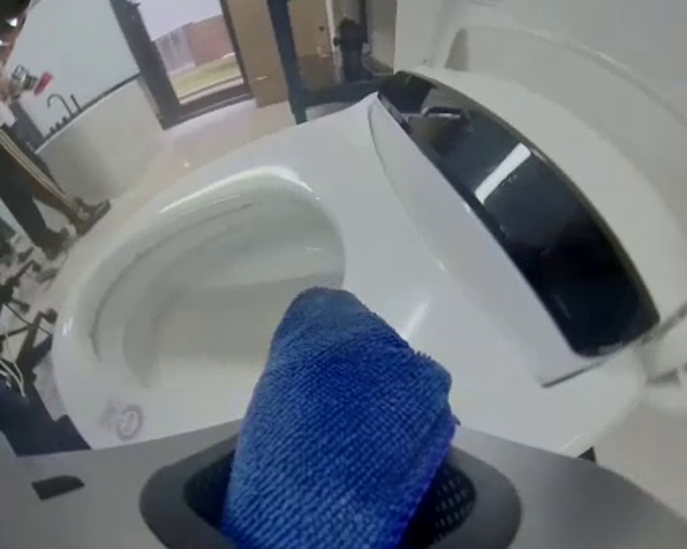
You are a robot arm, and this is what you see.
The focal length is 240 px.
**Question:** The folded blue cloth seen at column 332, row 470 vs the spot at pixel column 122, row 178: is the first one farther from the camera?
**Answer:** nope

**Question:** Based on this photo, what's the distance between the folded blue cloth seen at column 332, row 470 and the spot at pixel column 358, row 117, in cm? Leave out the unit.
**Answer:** 29.9

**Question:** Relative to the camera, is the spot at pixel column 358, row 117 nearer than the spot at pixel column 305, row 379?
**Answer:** nope

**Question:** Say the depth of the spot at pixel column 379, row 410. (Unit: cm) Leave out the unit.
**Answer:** 5.9

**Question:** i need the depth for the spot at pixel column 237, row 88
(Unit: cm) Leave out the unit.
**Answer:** 176.6

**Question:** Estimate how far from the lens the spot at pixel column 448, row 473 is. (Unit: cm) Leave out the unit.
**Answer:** 5.8

